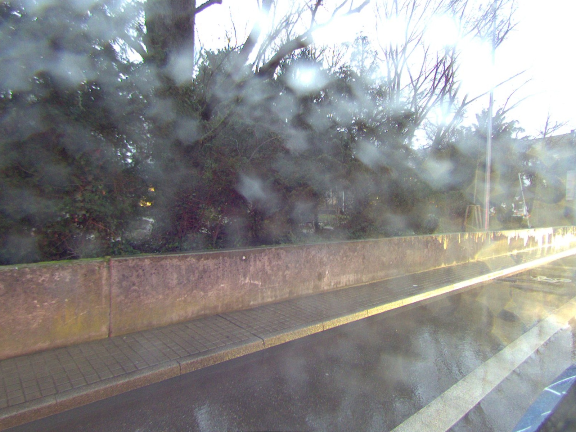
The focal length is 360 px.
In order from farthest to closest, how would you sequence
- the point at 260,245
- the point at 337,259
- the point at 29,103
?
the point at 260,245
the point at 337,259
the point at 29,103

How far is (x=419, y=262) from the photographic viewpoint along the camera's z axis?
27.6 ft

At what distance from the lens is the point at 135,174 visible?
5630 mm

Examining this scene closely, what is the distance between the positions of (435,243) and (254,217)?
4818 mm

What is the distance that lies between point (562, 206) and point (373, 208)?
1037 inches

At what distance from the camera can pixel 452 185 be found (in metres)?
20.9

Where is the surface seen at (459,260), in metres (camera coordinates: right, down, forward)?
(4.64, 1.15, 9.94)

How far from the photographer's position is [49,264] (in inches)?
196

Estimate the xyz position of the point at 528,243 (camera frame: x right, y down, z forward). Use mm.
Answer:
(9164, 1001, 14175)

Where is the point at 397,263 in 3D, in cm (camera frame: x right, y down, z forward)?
(231, 96, 772)

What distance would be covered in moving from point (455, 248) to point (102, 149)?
28.6ft

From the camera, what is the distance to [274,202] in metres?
6.89

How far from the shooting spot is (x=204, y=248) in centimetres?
626

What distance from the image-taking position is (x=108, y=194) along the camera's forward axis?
6.42 m

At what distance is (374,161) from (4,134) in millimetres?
7249

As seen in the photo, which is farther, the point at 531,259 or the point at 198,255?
the point at 531,259

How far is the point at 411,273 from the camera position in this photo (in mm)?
8116

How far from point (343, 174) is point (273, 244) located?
270cm

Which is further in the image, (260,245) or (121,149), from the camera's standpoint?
(260,245)

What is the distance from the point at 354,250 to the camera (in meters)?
6.69

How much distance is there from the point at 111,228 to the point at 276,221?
1870 centimetres

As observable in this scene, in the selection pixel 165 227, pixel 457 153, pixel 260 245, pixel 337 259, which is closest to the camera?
pixel 337 259

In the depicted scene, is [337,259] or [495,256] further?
[495,256]
